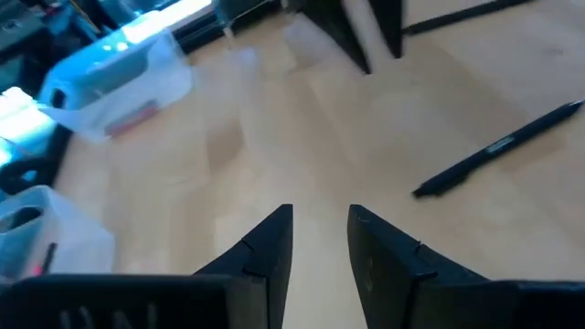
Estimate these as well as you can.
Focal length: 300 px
* **the black pen located at (452, 177) left/right from fingers:** right: 11.2 cm
* **the black pen located at (452, 177) depth (from camera):** 23.0 cm
